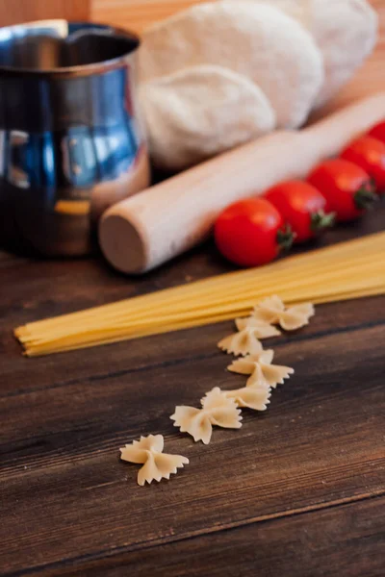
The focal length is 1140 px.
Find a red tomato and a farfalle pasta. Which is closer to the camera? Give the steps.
Red tomato: at (251, 233), depth ≈ 59.2 cm
Farfalle pasta: at (208, 416), depth ≈ 49.7 cm
Comparison: 49.7 < 59.2
Closer to the camera: farfalle pasta
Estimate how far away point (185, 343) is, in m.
0.550
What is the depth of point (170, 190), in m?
0.604
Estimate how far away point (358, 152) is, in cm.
66.1
